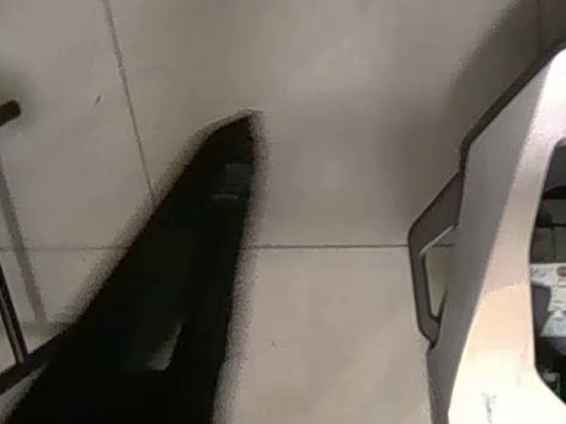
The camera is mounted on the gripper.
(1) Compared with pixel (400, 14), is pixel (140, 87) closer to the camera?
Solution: No.
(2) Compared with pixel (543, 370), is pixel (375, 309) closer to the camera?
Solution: No.
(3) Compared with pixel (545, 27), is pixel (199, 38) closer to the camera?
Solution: No.
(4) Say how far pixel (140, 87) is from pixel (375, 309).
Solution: 496 mm.
